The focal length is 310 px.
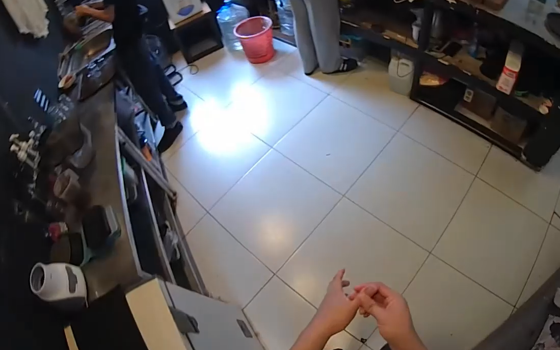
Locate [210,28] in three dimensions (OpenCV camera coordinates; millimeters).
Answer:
(-677, -1331, 2610)

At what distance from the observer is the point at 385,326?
456 mm

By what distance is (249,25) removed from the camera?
7.630 feet

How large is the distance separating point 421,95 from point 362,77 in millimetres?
449

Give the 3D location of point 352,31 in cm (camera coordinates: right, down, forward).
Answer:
(49.6, -103.5, 203.9)

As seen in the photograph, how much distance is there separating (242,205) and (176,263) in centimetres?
51.7

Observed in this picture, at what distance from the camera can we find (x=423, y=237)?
58.56 inches

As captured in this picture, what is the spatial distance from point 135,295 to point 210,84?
196.5 cm

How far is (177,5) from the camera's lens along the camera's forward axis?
214.8cm

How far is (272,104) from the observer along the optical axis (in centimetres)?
219.5

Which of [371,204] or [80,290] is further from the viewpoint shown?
[371,204]

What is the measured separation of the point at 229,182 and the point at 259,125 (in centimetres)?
46.1

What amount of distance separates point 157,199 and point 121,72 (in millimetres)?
1100

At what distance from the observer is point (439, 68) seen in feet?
5.726

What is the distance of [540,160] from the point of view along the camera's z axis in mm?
1383

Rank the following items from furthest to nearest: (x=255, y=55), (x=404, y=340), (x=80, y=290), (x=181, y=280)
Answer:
(x=255, y=55) → (x=181, y=280) → (x=80, y=290) → (x=404, y=340)

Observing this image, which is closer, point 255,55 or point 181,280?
point 181,280

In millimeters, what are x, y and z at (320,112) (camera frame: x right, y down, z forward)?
(259, -408, 2021)

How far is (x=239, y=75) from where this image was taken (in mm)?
2436

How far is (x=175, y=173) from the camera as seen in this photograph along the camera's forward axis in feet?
6.746

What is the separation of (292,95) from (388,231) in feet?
3.839

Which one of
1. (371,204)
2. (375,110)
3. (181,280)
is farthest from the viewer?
(375,110)
